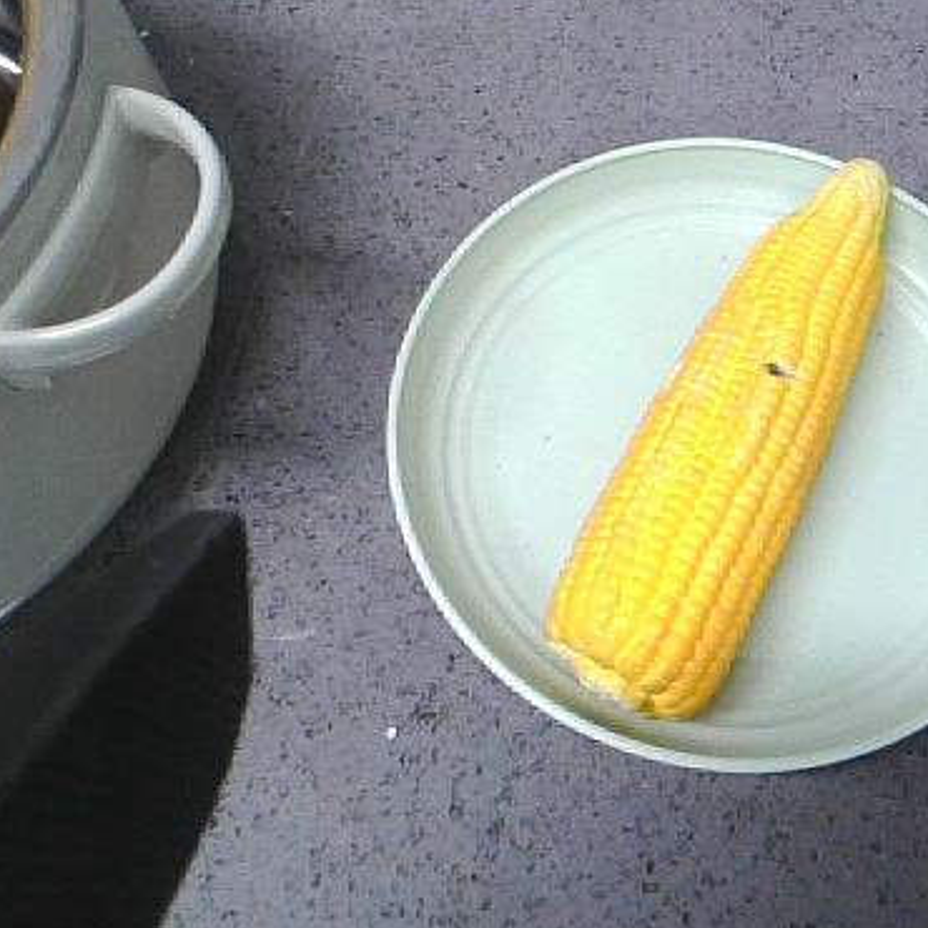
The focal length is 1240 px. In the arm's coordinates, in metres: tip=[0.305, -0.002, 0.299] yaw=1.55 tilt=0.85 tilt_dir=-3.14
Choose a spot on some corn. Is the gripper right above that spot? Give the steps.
Corn: pixel (690, 525)
Spot straight below the gripper: (609, 823)
Error right in the picture ≈ 0.020 m
Error up in the picture ≈ 0.065 m
Picture right, in the arm's axes = (cos(yaw), sin(yaw)) = (cos(1.55), sin(1.55)) = (0.021, 1.000)
Picture up, in the arm's axes = (-sin(yaw), cos(yaw)) = (-1.000, 0.021)
Move = error right * picture right + error up * picture up = 0.020 * (0.021, 1.000) + 0.065 * (-1.000, 0.021) = (-0.065, 0.021) m
Goal = tip + move = (0.305, -0.002) + (-0.065, 0.021) = (0.240, 0.019) m
Distance to move = sqrt((-0.065)^2 + 0.021^2) = 0.068 m
Lined up (within 0.02 m)? 0.068 >= 0.02, so no
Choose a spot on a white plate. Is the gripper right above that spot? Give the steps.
White plate: pixel (555, 322)
Spot straight below the gripper: (609, 823)
Error right in the picture ≈ -0.019 m
Error up in the picture ≈ 0.145 m
Picture right, in the arm's axes = (cos(yaw), sin(yaw)) = (cos(1.55), sin(1.55)) = (0.021, 1.000)
Picture up, in the arm's axes = (-sin(yaw), cos(yaw)) = (-1.000, 0.021)
Move = error right * picture right + error up * picture up = -0.019 * (0.021, 1.000) + 0.145 * (-1.000, 0.021) = (-0.145, -0.016) m
Goal = tip + move = (0.305, -0.002) + (-0.145, -0.016) = (0.160, -0.018) m
Distance to move = sqrt((-0.145)^2 + (-0.016)^2) = 0.146 m
Lined up (within 0.02 m)? 0.146 >= 0.02, so no
